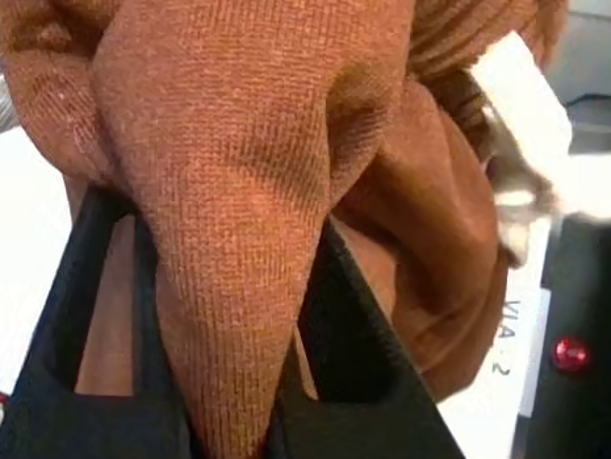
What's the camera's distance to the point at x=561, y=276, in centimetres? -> Roughly 74.1 cm.
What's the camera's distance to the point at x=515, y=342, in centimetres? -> Roughly 74.5 cm.
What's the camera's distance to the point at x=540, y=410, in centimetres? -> Roughly 73.5 cm.
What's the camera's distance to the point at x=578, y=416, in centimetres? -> Roughly 73.4 cm.
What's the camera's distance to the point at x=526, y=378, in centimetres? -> Roughly 73.9 cm.
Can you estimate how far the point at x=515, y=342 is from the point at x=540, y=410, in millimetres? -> Roughly 55 mm.
